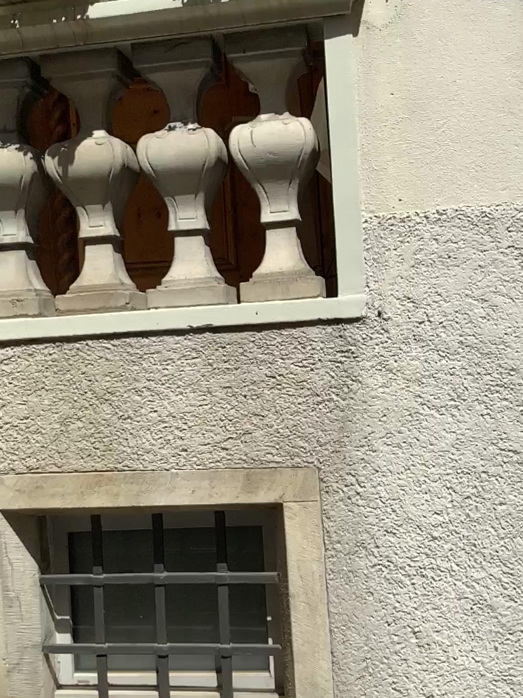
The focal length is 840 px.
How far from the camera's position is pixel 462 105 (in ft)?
7.37

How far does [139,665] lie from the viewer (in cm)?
261

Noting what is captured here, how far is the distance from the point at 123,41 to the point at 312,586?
161cm

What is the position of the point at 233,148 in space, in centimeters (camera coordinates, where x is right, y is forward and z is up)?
(-8, 239, 57)

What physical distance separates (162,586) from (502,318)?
129 cm

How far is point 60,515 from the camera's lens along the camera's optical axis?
2.60 m

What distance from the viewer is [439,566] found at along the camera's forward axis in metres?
2.26

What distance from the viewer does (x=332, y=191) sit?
7.64ft

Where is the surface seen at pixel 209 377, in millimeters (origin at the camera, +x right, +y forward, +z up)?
(-145, 2383, -80)

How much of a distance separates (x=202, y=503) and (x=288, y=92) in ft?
3.95

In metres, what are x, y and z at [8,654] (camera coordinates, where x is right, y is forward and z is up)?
(-0.74, 2.49, -0.89)

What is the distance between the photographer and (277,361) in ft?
7.71

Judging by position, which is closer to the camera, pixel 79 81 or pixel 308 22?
pixel 308 22

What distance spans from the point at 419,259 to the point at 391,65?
1.76ft

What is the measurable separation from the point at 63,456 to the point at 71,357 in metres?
0.29

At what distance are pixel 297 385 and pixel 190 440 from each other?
34 centimetres

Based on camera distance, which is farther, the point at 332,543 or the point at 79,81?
the point at 79,81

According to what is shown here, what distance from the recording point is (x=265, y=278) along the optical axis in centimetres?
246

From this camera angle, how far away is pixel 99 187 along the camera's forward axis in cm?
243

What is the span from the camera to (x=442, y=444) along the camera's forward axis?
226cm
